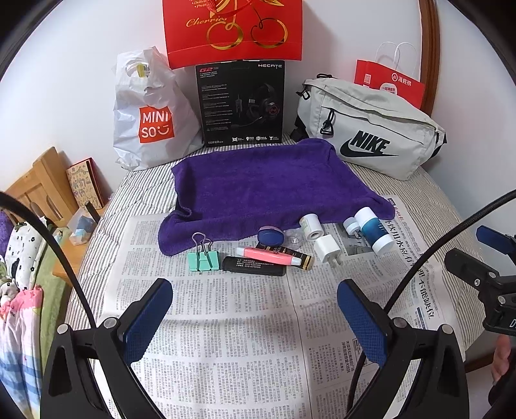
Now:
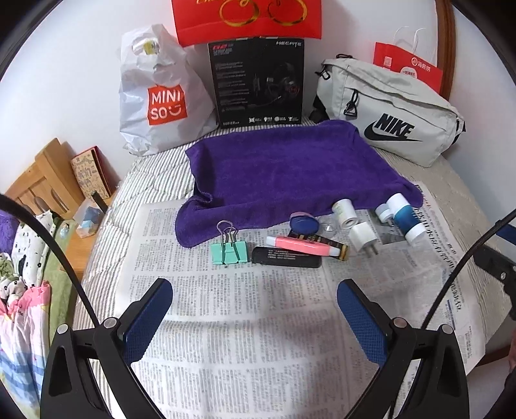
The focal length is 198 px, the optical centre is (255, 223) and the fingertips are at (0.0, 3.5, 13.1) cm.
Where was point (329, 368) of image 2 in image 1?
[289, 366]
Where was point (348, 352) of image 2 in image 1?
[306, 353]
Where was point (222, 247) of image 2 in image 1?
[197, 256]
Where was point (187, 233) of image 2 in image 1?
[168, 243]
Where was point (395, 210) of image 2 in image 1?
[362, 223]
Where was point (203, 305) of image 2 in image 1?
[178, 305]
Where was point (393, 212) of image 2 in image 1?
[360, 225]
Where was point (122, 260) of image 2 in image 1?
[111, 266]
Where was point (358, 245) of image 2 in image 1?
[321, 256]
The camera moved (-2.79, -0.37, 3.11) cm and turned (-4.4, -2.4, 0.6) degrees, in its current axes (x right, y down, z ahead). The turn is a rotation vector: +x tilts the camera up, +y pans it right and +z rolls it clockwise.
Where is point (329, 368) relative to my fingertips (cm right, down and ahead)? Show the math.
Match in image 1: (289, 366)
Lens distortion: too large to triangulate
Estimated depth ≈ 14.6 cm
Right of the camera ≈ 7.3 cm
Down from the camera ≈ 14.2 cm
From the fingertips = (right, down, depth) - fingertips = (7.3, 14.2, 14.6) - (0.0, 3.5, 13.1) = (7.3, 10.7, 1.5) cm
Would the fingertips close on that exact spot? no
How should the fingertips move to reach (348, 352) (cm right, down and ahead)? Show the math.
Match in image 1: (306, 353)
Lens distortion: too large to triangulate
Estimated depth ≈ 15.3 cm
Right of the camera ≈ 9.5 cm
Down from the camera ≈ 13.1 cm
From the fingertips = (right, down, depth) - fingertips = (9.5, 13.1, 15.3) - (0.0, 3.5, 13.1) = (9.5, 9.6, 2.2) cm
Would the fingertips close on that exact spot? no
